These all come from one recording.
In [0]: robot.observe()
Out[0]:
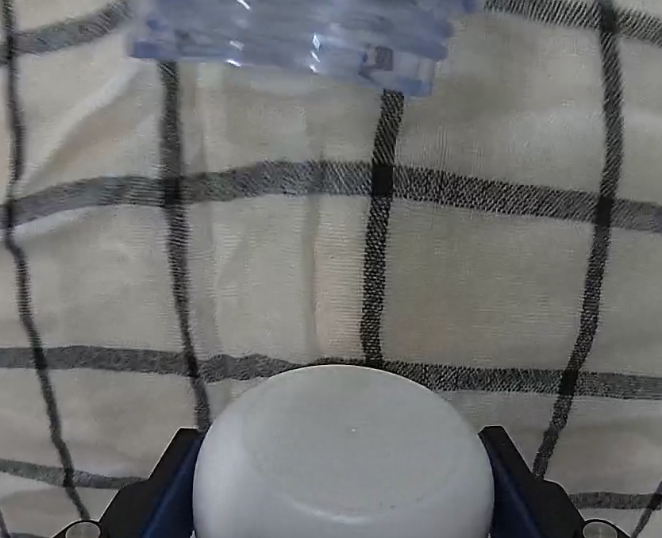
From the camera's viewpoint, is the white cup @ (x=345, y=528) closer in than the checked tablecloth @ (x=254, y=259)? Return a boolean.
True
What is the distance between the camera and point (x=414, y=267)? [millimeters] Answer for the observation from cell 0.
116 mm.
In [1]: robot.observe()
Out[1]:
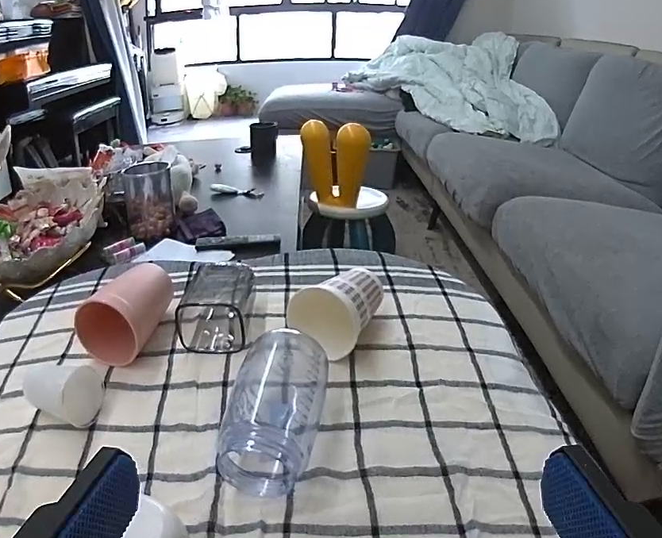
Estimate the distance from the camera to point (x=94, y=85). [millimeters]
2740 mm.
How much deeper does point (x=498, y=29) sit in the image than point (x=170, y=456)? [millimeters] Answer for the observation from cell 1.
2697 mm.
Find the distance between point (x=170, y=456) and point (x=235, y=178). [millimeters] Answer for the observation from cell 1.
1027 mm.
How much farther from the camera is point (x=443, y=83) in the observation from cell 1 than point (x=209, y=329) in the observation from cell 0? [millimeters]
2132 mm.
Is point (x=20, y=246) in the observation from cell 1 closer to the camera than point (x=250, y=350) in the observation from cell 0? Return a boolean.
False
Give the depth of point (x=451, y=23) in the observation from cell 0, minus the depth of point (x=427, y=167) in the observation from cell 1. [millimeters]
-1842 mm.
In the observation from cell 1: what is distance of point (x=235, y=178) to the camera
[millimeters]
1289 mm.
